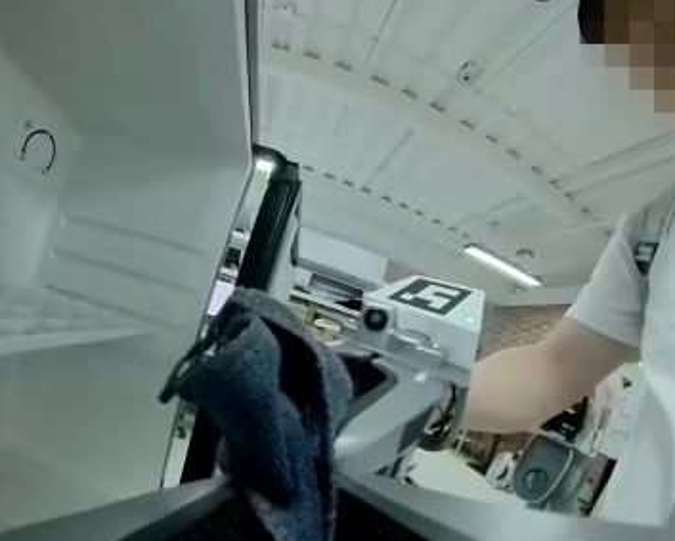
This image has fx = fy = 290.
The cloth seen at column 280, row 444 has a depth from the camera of 74 millimetres.
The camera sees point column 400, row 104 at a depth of 2086 millimetres.
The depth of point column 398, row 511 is 61 millimetres.
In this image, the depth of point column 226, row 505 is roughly 62 millimetres.
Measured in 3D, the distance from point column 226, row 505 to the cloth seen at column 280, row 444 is 25 millimetres.
